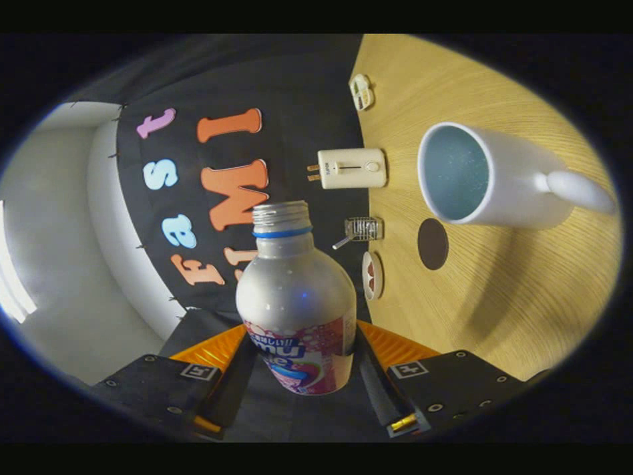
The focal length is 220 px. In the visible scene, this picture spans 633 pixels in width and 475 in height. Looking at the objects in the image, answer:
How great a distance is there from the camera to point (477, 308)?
0.674 feet

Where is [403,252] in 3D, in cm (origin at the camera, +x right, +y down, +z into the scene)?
(19.9, 3.6, 47.1)

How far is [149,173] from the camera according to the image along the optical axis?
799mm

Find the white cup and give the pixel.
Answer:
[486,175]

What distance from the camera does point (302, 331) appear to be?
9.3 centimetres

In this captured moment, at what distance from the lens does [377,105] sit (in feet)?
1.244

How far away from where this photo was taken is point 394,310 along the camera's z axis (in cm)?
56.2

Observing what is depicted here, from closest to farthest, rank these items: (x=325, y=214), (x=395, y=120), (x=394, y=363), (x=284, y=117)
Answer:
(x=394, y=363) < (x=395, y=120) < (x=284, y=117) < (x=325, y=214)

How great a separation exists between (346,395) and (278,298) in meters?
1.147

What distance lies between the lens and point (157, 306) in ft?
4.796

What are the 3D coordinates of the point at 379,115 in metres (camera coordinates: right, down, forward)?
(0.144, -0.308, 0.396)

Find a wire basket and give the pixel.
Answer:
(362, 229)

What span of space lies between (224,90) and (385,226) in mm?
853

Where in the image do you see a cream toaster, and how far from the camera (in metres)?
[352, 168], 0.499 metres

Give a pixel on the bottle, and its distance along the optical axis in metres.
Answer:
(296, 298), 0.093 metres

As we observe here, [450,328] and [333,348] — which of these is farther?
[450,328]

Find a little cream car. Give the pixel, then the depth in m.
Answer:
(361, 91), 0.386 m

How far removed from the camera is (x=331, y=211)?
948mm

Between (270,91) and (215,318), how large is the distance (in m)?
1.558

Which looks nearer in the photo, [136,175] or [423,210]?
[423,210]

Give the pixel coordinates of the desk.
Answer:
(506, 312)

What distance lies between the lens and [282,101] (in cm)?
67.5

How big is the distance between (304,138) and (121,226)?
1.343m
